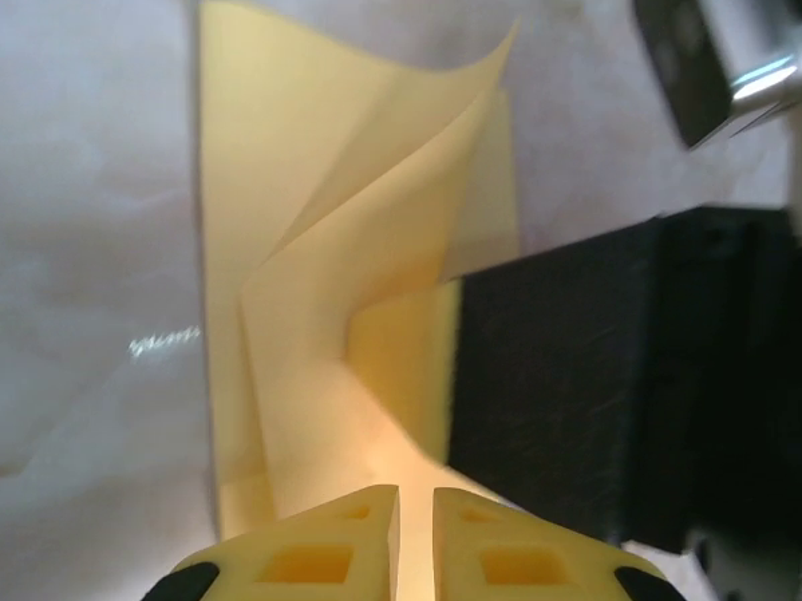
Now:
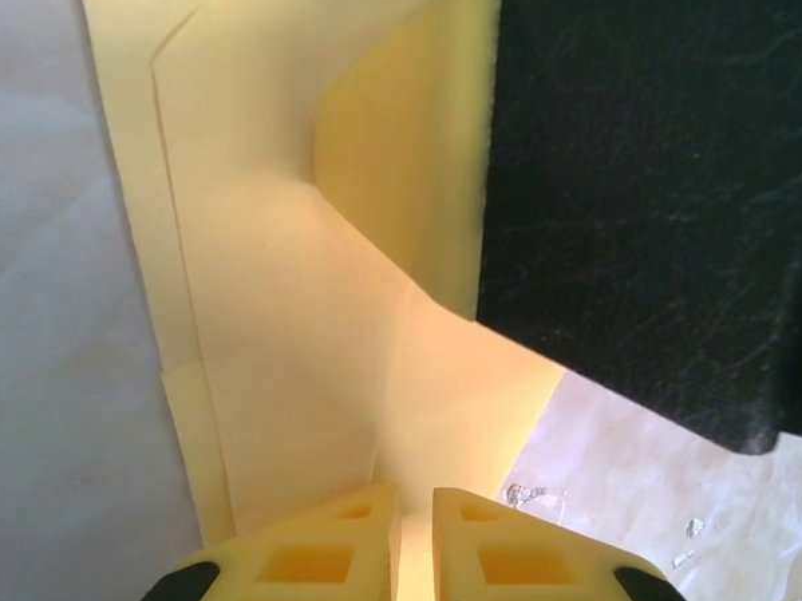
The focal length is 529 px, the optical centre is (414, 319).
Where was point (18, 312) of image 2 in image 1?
[60, 455]
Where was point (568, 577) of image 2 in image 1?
on the gripper
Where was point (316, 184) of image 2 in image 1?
moved
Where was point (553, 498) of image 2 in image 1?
hidden
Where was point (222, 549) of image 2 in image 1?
on the gripper
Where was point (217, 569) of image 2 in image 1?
on the gripper
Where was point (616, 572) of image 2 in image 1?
on the gripper
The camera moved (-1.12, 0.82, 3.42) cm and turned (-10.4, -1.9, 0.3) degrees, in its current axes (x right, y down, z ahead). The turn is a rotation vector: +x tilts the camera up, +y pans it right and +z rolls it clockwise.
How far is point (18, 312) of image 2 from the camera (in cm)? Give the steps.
Match in image 1: (60, 455)
Lens distortion: small
With the camera's turn undone = (60, 455) rotated by (10.4, 1.9, -0.3) degrees = (95, 356)
Parallax in x = 95 − 18 = 77 px
Pixels from centre = 95 − 414 = -319 px
Depth = (focal length × move right − pixels from centre × move ahead) / parallax = (529 × (-1.12) − (-319) × 3.42) / 77 = (-592.48 − (-1090.98)) / 77 = 498.5 / 77 = 6.5 cm
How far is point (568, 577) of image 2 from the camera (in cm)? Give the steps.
Match in image 1: it moves with the camera, so can't triangulate
Depth ≈ 6.5 cm
